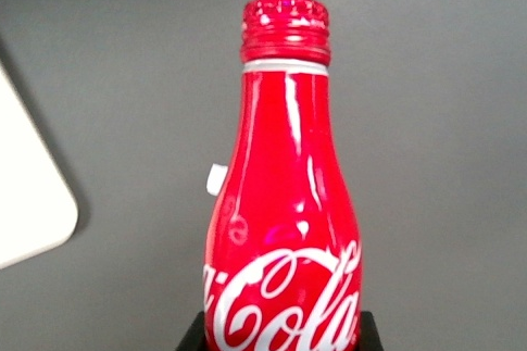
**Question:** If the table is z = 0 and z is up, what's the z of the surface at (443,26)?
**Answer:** 0.0 cm

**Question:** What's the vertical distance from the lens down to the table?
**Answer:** 45.7 cm

